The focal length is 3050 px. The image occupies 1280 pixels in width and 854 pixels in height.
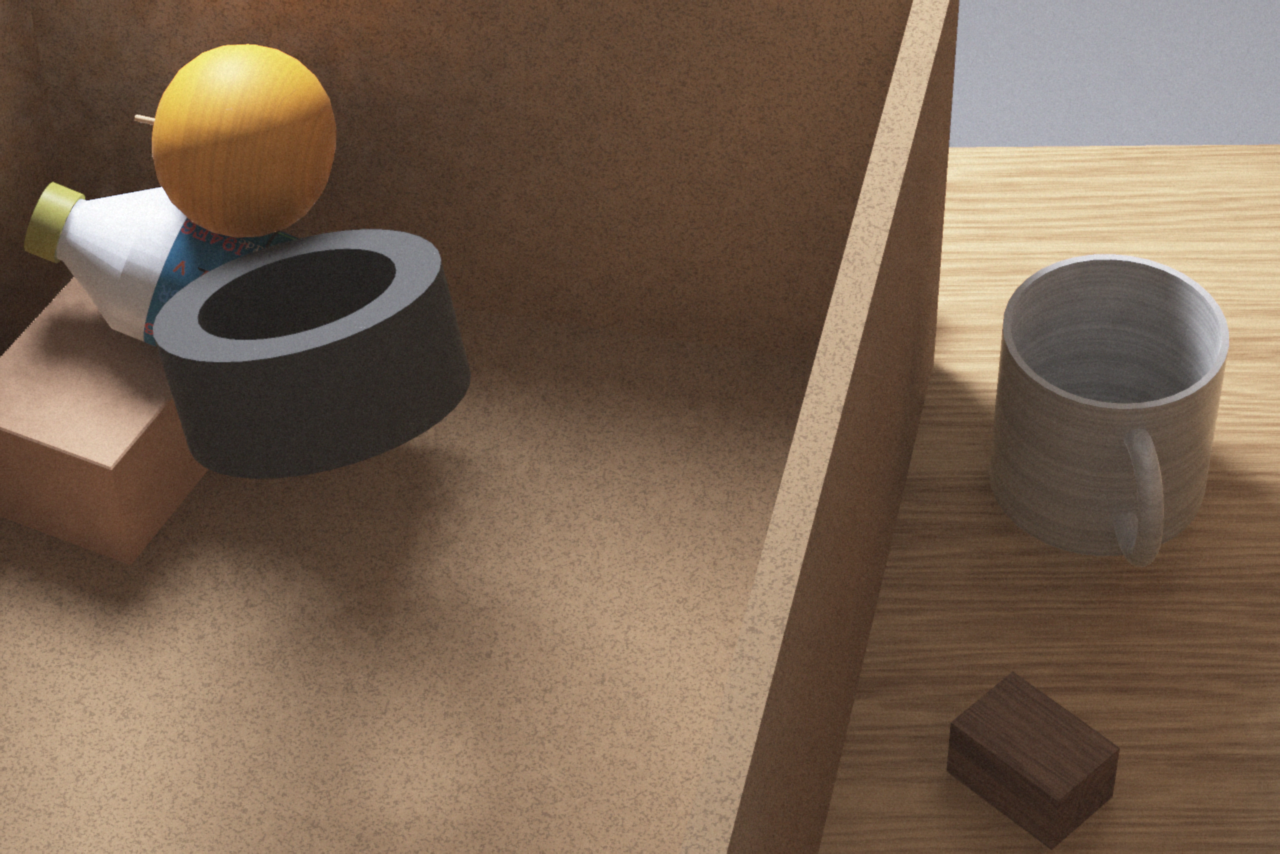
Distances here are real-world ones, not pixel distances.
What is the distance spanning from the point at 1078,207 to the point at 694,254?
0.670 feet

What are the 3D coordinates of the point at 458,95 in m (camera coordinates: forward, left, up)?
(1.258, 0.075, 0.137)

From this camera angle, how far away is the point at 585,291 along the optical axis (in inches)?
51.97

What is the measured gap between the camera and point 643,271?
1.304 metres

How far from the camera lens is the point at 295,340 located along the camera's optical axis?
1095 millimetres

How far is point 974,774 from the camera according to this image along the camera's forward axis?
1.148 meters

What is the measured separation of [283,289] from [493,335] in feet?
0.576

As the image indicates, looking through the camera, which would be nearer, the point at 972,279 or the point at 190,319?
the point at 190,319

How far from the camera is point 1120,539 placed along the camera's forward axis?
3.984 ft

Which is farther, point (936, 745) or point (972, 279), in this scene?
point (972, 279)

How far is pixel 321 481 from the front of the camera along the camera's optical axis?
4.172ft

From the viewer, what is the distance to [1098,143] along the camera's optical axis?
271.0 centimetres

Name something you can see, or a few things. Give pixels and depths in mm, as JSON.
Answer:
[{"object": "mug", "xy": [1105, 449], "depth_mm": 1195}]

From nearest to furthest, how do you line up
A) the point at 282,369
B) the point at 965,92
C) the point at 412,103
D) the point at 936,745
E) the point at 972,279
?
the point at 282,369 < the point at 936,745 < the point at 412,103 < the point at 972,279 < the point at 965,92

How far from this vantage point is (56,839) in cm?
114.3

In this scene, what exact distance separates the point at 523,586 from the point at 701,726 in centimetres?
10.2

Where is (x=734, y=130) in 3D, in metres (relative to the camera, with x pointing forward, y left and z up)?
(1.237, -0.038, 0.120)

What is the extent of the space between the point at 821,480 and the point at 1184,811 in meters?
0.265
